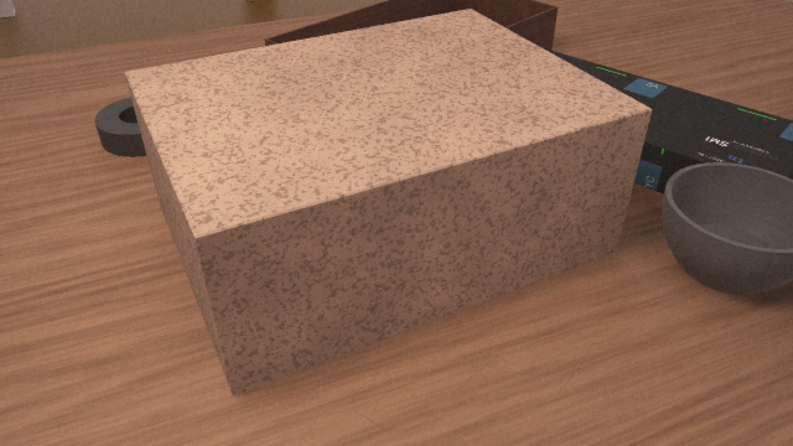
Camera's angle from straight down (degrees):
53
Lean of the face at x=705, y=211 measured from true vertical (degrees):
28
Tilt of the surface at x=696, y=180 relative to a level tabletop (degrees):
84
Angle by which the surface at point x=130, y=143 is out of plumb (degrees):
0
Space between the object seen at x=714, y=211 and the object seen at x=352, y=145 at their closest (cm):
2
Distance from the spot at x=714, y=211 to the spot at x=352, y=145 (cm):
24
